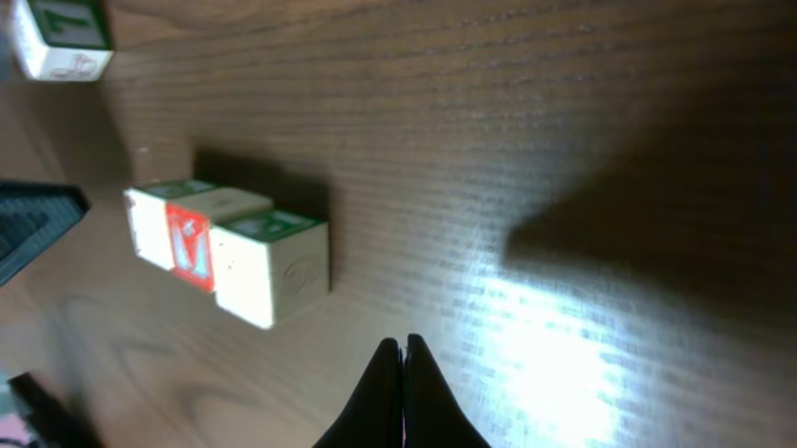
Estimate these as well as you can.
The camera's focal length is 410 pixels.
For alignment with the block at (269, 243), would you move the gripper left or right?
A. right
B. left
B.
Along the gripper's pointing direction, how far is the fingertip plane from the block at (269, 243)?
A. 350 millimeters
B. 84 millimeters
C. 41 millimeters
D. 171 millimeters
C.
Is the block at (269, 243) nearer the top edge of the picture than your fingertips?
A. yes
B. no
A.
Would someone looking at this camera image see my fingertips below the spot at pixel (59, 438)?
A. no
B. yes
A.
